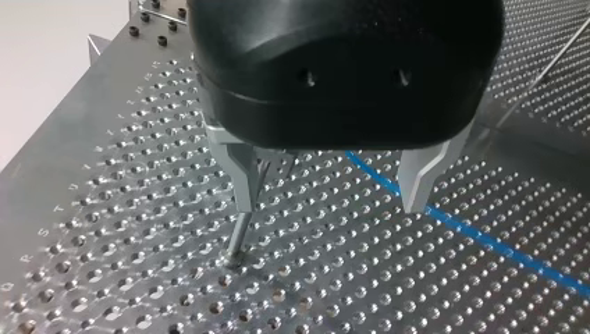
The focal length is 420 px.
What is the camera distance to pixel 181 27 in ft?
1.507

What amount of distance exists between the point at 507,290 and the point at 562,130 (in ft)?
0.971

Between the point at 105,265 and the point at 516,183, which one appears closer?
the point at 105,265

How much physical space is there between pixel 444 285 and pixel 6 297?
30.6 cm

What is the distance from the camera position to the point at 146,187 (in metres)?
0.326

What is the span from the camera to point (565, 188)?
472 millimetres

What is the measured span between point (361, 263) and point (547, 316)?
166 millimetres

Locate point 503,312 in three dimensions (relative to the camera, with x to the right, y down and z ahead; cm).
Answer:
(16.5, 10.7, 34.5)

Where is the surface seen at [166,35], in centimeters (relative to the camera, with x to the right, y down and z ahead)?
(-13.9, -15.1, 44.4)

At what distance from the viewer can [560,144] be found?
1.723 feet

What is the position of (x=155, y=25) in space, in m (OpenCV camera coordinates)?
(-0.153, -0.163, 0.448)

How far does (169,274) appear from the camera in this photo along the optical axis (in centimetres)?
28.6

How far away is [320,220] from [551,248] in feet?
0.763

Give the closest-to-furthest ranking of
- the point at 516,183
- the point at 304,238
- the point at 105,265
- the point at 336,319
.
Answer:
the point at 105,265, the point at 336,319, the point at 304,238, the point at 516,183

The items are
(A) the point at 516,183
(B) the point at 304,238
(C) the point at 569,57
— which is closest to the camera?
(B) the point at 304,238

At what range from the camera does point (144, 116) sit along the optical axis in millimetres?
366

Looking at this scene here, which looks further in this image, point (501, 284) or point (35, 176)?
point (501, 284)

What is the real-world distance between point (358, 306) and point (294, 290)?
0.162 feet

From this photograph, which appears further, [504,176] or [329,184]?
[504,176]

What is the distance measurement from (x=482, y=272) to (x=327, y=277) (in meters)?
0.143

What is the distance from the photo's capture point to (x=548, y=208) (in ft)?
1.448

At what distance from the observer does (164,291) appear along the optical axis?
27.8cm

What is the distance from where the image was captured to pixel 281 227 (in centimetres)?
33.4
